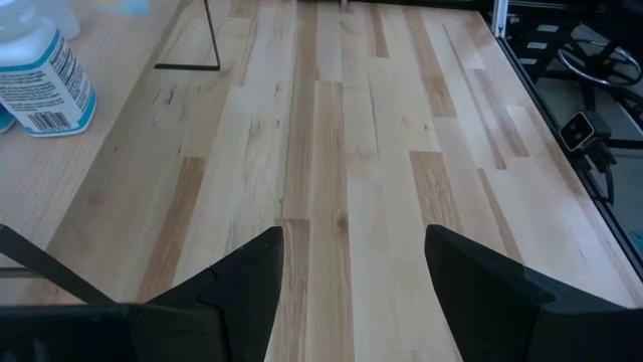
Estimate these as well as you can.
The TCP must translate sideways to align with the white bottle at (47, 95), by 18 centimeters left.
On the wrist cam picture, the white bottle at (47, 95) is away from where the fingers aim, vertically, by 4 centimeters up.
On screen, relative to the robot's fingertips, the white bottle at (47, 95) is higher.
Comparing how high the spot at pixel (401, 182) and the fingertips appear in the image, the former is higher.
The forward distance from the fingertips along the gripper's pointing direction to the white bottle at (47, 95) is 11 centimeters.
